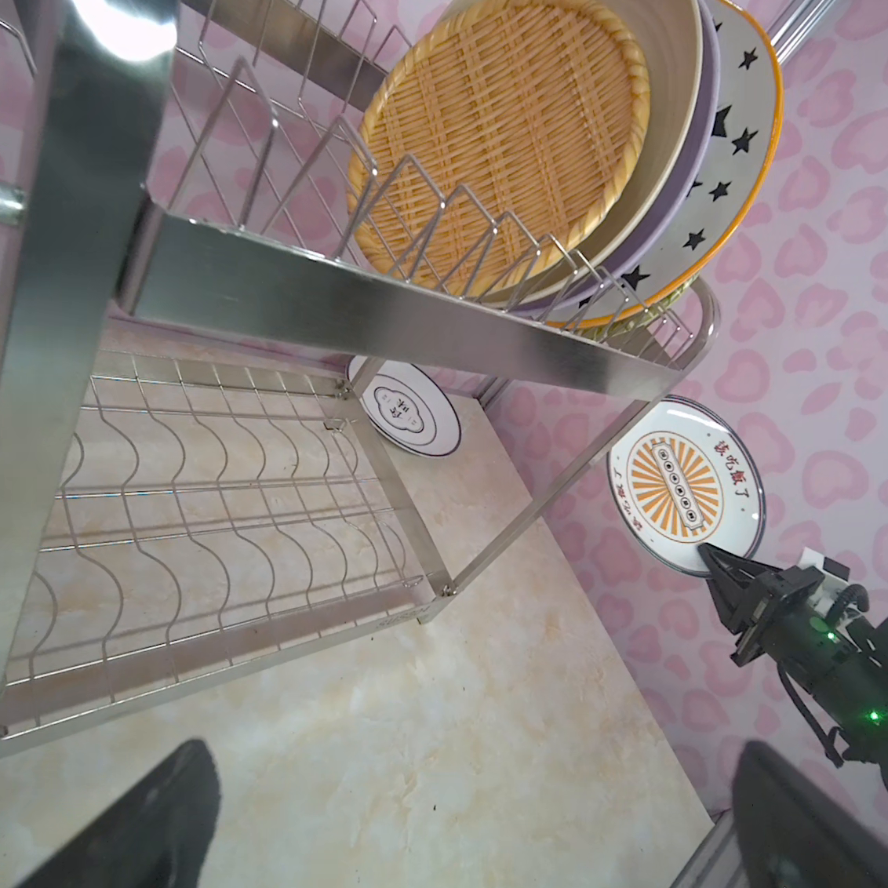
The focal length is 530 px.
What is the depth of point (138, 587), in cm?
42.0
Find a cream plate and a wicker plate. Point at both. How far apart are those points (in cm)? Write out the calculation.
Cream plate: at (685, 478), depth ≈ 62.1 cm
Wicker plate: at (517, 100), depth ≈ 30.6 cm
Difference in the image plane ≈ 31.0 cm
Depth difference = 62.1 - 30.6 = 31.5 cm
Straight-line distance = √(difference in the image plane² + depth difference²) = √(31.0² + 31.5²) = 44.2 cm
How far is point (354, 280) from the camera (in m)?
0.159
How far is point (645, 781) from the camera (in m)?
0.648
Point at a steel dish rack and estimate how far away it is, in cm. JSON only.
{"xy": [187, 527], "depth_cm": 47.4}
